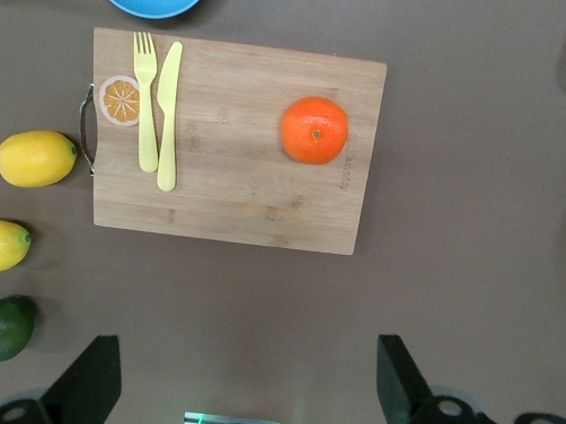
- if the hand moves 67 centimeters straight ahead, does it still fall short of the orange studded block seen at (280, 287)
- No orange studded block in this image.
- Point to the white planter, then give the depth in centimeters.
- Not found.
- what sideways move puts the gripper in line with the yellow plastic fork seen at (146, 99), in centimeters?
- 14.0 centimeters left.
